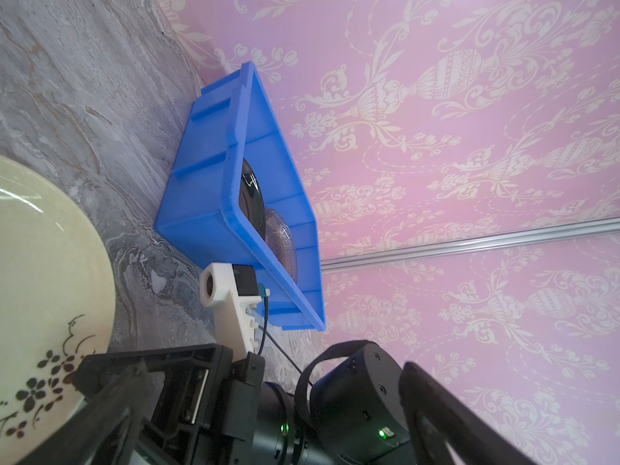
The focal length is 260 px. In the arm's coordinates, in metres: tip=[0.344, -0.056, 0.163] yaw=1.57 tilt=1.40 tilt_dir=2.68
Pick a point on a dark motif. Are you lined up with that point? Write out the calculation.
Dark motif: at (42, 390)
Where the gripper would land if lowered straight down: (15, 391)
Offset right in the image ≈ 0.011 m
Offset up in the image ≈ 0.001 m
Image right, in the arm's axes = (cos(yaw), sin(yaw)) = (cos(1.57), sin(1.57)) = (0.001, 1.000)
Image up, in the arm's axes = (-sin(yaw), cos(yaw)) = (-1.000, 0.001)
Move = offset right × image right + offset up × image up = 0.011 × (0.001, 1.000) + 0.001 × (-1.000, 0.001) = (-0.001, 0.011) m
New position = tip + move = (0.344, -0.056) + (-0.001, 0.011) = (0.343, -0.045) m
Length of the move = √((-0.001)² + 0.011²) = 0.011 m
Lined up (within 0.02 m)? 0.011 < 0.02, so yes
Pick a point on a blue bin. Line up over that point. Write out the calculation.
Blue bin: at (202, 223)
Where the gripper would land if lowered straight down: (15, 391)
Offset right in the image ≈ 0.055 m
Offset up in the image ≈ 0.125 m
Image right, in the arm's axes = (cos(yaw), sin(yaw)) = (cos(1.57), sin(1.57)) = (0.001, 1.000)
Image up, in the arm's axes = (-sin(yaw), cos(yaw)) = (-1.000, 0.001)
Move = offset right × image right + offset up × image up = 0.055 × (0.001, 1.000) + 0.125 × (-1.000, 0.001) = (-0.125, 0.055) m
New position = tip + move = (0.344, -0.056) + (-0.125, 0.055) = (0.219, -0.001) m
Length of the move = √((-0.125)² + 0.055²) = 0.137 m
Already lined up (within 0.02 m)? 0.137 ≥ 0.02, so no
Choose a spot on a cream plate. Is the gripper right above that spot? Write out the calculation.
Cream plate: at (11, 296)
Where the gripper would land if lowered straight down: (15, 391)
Offset right in the image ≈ -0.023 m
Offset up in the image ≈ 0.041 m
Image right, in the arm's axes = (cos(yaw), sin(yaw)) = (cos(1.57), sin(1.57)) = (0.001, 1.000)
Image up, in the arm's axes = (-sin(yaw), cos(yaw)) = (-1.000, 0.001)
Move = offset right × image right + offset up × image up = -0.023 × (0.001, 1.000) + 0.041 × (-1.000, 0.001) = (-0.041, -0.023) m
New position = tip + move = (0.344, -0.056) + (-0.041, -0.023) = (0.303, -0.079) m
Length of the move = √((-0.041)² + (-0.023)²) = 0.047 m
Lined up (within 0.02 m)? 0.047 ≥ 0.02, so no
